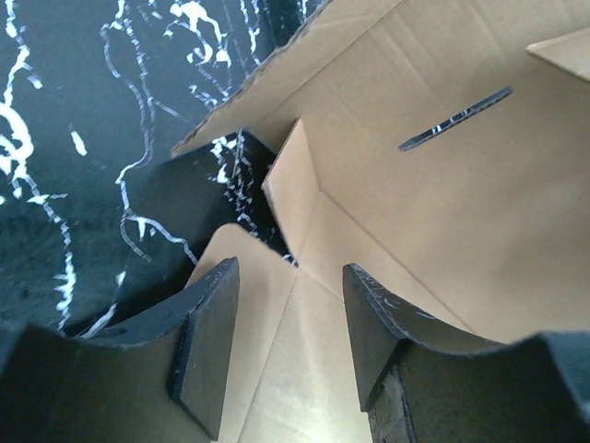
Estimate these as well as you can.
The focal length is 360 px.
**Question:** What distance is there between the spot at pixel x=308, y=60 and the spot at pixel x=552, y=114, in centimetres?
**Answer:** I'd say 11.4 cm.

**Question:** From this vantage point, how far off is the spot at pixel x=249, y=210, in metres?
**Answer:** Roughly 0.195 m.

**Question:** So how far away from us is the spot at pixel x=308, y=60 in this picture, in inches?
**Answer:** 5.6 in or so.

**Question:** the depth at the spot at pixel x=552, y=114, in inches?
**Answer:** It's roughly 6.3 in from the lens.

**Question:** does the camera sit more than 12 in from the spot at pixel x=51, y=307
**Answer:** No

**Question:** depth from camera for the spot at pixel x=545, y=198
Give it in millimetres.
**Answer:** Somewhere near 195 mm.

